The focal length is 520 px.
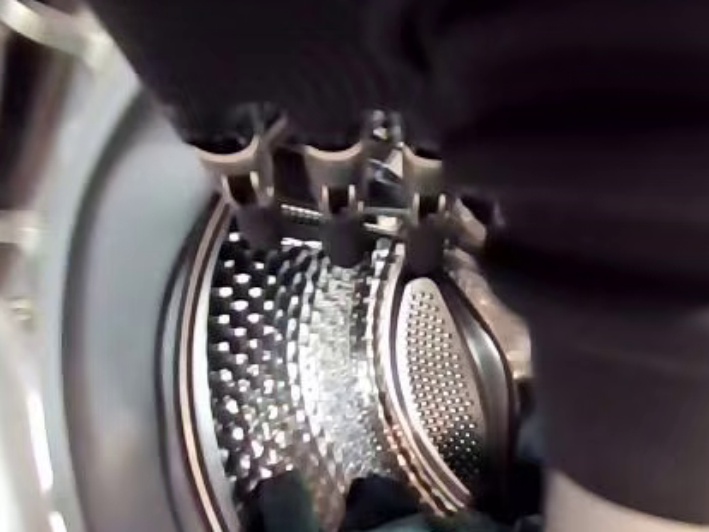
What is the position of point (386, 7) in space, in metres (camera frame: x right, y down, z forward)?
(0.004, -0.029, 0.064)

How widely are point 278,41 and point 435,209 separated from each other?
7.9 centimetres

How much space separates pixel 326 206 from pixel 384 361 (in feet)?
1.584

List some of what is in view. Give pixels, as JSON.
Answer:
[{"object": "perforated steel drum", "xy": [314, 370]}]

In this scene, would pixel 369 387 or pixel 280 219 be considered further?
pixel 369 387

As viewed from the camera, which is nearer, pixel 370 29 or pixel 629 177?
pixel 629 177

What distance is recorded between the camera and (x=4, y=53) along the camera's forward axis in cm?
19.5

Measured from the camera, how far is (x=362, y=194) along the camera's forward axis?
0.499ft

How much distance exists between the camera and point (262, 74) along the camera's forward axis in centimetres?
8.4

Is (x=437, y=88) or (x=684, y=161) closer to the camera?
(x=684, y=161)

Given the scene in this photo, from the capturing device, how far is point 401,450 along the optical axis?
601mm

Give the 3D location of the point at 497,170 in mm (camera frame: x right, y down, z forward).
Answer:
(18, -12, 64)

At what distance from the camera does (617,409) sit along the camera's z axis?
0.185ft

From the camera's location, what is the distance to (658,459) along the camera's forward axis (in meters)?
0.055

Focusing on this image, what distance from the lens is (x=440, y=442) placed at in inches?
25.37

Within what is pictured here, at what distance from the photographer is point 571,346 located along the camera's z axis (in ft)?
0.190

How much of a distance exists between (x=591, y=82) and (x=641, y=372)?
0.030 meters
